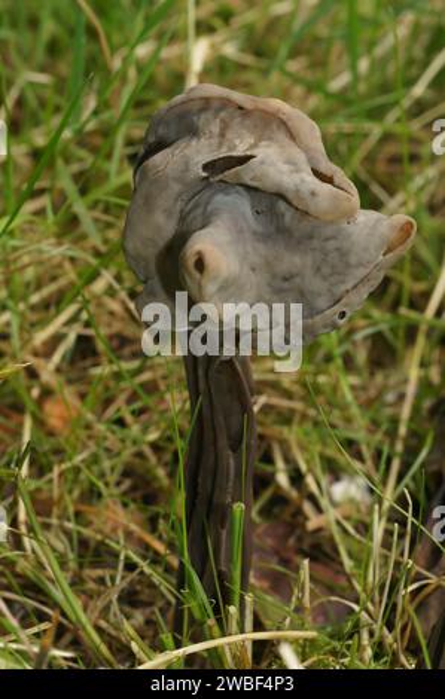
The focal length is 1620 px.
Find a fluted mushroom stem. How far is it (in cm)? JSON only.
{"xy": [218, 475], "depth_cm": 28.3}
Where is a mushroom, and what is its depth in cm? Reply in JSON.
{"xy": [244, 250], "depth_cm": 24.9}
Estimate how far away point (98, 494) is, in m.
0.343
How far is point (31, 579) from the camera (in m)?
0.308
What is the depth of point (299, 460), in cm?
35.0
